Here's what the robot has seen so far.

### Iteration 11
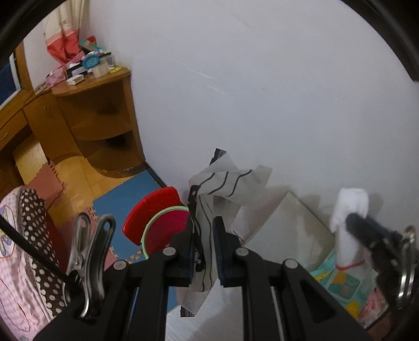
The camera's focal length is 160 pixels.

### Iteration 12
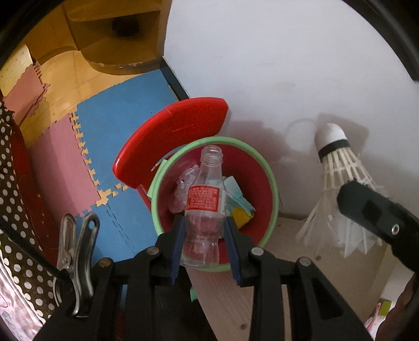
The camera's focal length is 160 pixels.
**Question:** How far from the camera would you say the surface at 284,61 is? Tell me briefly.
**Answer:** Maybe 224 millimetres.

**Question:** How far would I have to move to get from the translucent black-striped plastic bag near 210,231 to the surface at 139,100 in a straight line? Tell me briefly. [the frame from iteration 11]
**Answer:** Somewhere around 803 millimetres.

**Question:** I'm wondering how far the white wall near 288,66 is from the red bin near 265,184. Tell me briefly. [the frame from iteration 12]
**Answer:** Best guess: 256 millimetres.

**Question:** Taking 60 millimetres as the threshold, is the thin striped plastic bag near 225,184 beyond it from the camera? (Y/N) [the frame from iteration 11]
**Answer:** Y.

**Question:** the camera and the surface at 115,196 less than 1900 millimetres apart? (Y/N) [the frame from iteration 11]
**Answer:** Y.

